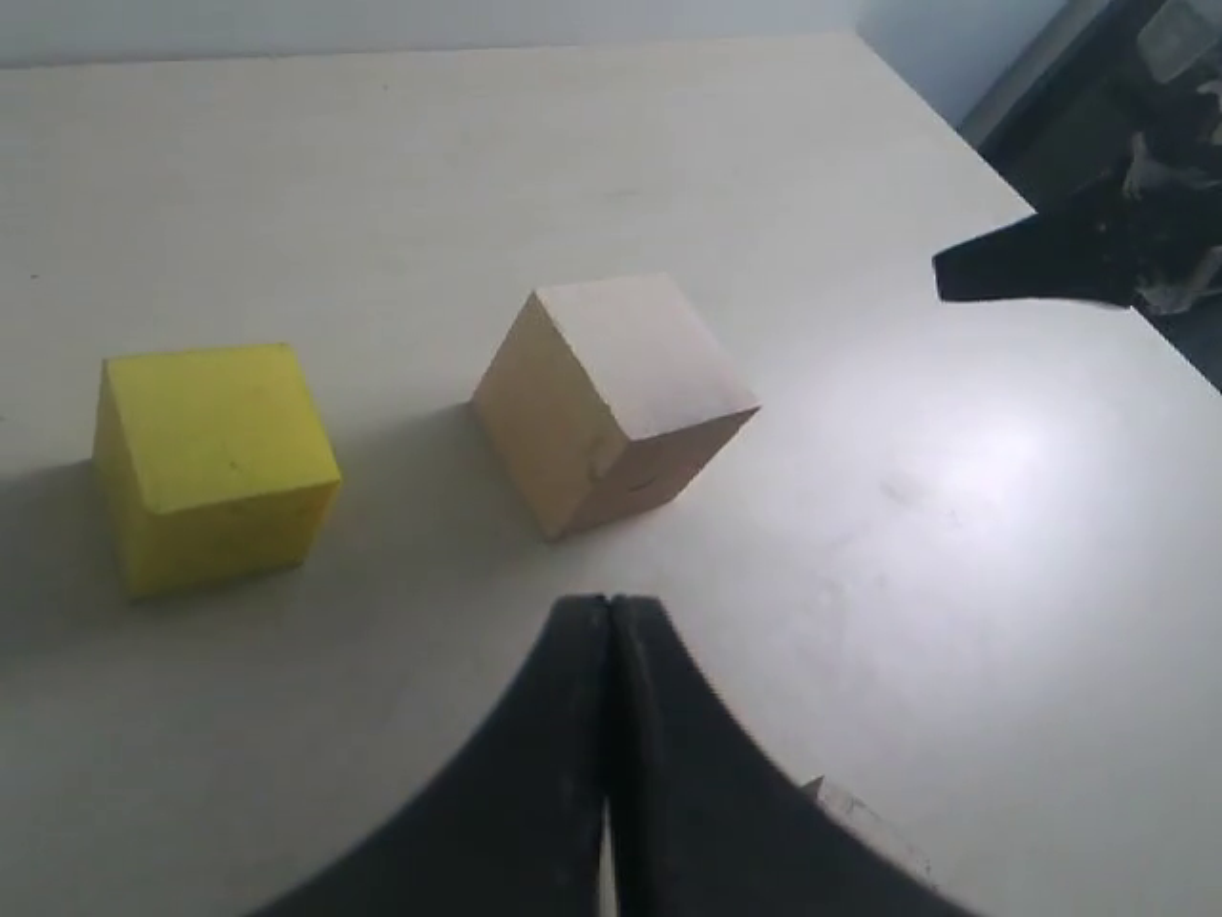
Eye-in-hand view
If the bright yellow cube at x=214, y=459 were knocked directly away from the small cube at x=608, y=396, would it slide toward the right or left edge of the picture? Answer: left
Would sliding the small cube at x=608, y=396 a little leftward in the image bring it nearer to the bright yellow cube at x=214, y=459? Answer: yes
